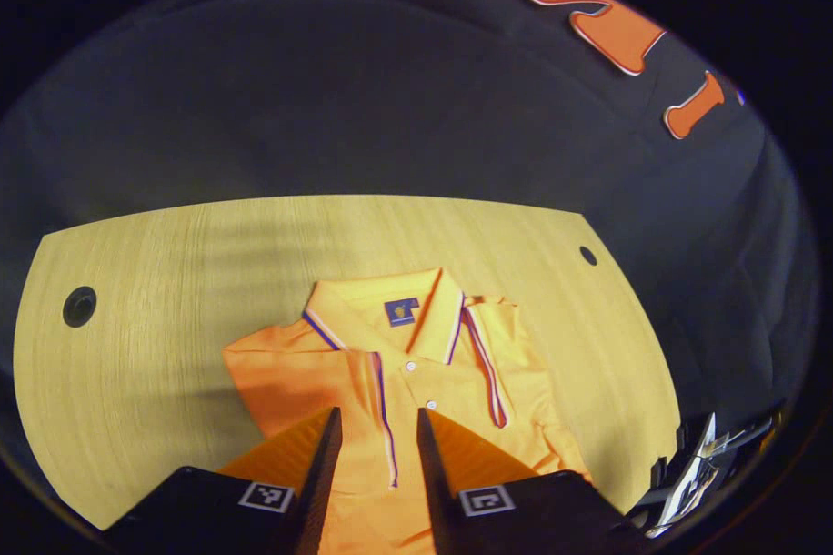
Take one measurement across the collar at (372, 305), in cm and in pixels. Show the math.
Actual span ~ 16.6 cm
Opposite edges: (311, 297), (460, 318)
Span in the image = sqrt((460 - 311)**2 + (318 - 297)**2) = 150 px
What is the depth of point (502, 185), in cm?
43.6
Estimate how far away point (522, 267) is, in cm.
41.8
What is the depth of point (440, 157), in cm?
35.3
